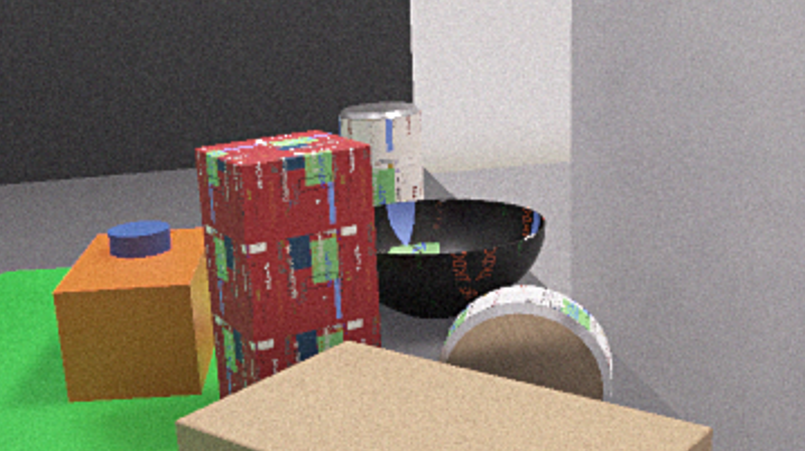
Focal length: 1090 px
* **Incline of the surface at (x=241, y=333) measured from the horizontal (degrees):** 90
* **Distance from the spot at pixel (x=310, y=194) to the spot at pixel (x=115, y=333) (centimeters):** 16.2
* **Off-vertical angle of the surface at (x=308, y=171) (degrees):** 0
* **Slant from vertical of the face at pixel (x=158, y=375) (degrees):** 0
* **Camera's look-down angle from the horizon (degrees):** 14
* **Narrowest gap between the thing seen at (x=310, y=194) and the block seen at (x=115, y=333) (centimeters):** 2.0
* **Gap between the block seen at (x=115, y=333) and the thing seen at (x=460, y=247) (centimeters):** 7.9
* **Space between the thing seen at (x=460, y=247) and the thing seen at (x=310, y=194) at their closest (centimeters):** 6.8
